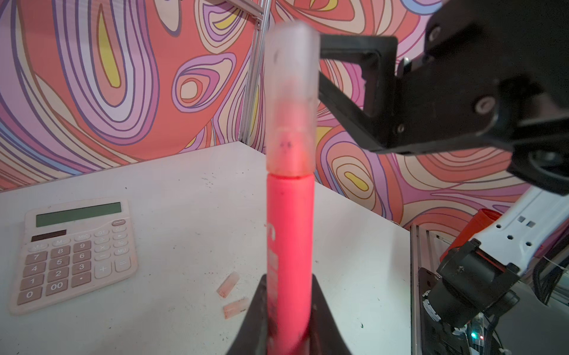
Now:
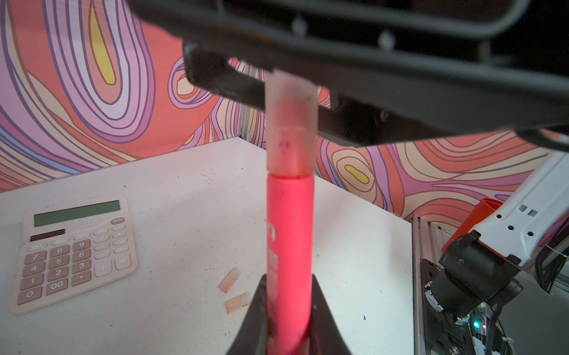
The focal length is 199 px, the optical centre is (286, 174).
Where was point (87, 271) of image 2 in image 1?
[87, 273]
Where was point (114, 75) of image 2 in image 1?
[119, 78]
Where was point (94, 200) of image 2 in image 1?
[95, 201]
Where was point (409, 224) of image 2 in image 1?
[408, 233]
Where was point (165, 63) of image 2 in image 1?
[170, 68]
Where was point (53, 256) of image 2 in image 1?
[54, 256]
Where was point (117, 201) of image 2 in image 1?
[119, 203]
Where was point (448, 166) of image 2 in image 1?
[447, 175]
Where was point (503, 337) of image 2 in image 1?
[500, 349]
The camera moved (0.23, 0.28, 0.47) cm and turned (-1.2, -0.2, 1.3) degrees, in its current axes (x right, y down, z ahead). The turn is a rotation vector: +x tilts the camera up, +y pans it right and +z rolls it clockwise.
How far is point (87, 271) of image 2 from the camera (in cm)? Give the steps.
Same point in image 1: (87, 273)
Lens distortion: small, but non-square pixels can throw off triangulation
Estimated depth ≈ 26.9 cm
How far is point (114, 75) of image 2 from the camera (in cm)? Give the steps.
Same point in image 1: (119, 78)
Lens distortion: small, but non-square pixels can throw off triangulation
Estimated depth ≈ 46.5 cm
